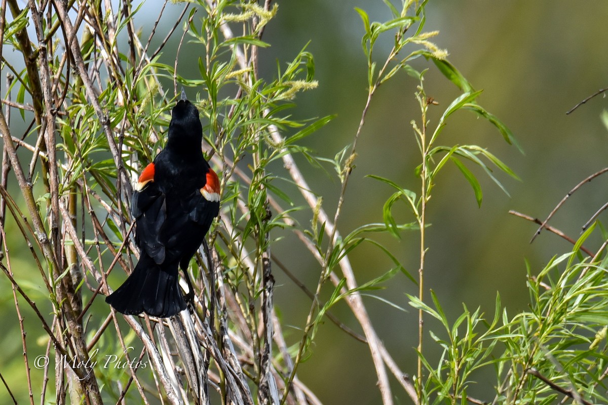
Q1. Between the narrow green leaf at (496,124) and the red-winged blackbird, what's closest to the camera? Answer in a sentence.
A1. Depth-wise, of the narrow green leaf at (496,124) and the red-winged blackbird, the nearer is the narrow green leaf.

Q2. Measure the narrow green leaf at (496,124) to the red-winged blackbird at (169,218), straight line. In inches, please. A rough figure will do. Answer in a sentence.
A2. The straight-line distance between the narrow green leaf at (496,124) and the red-winged blackbird at (169,218) is 13 inches.

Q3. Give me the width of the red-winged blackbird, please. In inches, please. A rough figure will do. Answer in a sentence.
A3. To fit around the red-winged blackbird, the fingers should spread 3 inches.

